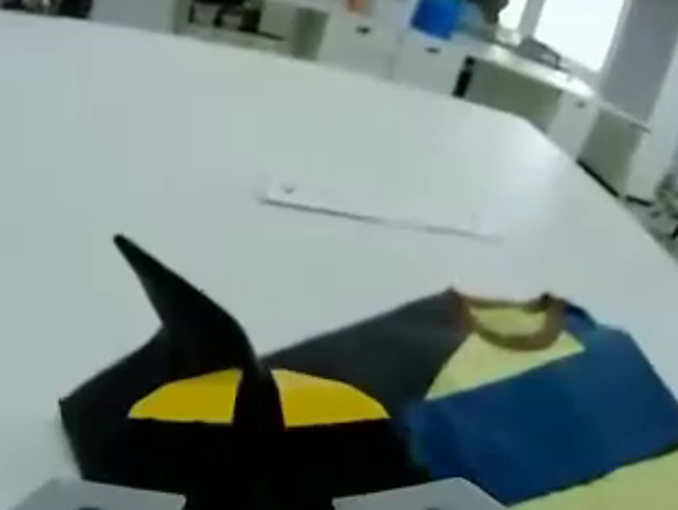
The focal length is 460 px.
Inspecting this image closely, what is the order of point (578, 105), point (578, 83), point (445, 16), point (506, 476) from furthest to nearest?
point (578, 83), point (578, 105), point (445, 16), point (506, 476)

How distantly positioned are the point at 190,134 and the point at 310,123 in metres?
0.196

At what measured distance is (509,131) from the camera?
988mm

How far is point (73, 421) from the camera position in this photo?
7.89 inches

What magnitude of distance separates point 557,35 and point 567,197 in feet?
17.921

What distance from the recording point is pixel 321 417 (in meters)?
0.095

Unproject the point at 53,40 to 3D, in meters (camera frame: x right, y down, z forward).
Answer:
(-0.511, -0.380, 0.654)

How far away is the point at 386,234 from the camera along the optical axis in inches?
18.23

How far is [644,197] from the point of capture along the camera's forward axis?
358.4cm

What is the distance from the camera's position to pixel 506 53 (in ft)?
10.619

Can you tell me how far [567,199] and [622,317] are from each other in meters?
0.316

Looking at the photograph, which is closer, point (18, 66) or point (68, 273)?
point (68, 273)

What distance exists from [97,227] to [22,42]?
0.563 meters

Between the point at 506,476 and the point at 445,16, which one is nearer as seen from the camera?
the point at 506,476

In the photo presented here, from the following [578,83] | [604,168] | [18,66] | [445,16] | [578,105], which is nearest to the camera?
[18,66]

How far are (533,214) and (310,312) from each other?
1.404 feet

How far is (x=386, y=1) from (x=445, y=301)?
225.7cm

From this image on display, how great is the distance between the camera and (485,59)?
2465 millimetres

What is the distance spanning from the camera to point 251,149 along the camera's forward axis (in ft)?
1.712

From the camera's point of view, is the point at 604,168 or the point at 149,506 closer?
the point at 149,506

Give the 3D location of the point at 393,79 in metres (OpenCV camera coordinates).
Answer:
(0.311, -0.914, 2.329)

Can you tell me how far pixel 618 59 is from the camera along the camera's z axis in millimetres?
3619

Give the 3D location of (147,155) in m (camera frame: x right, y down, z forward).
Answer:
(-0.196, -0.100, 0.439)
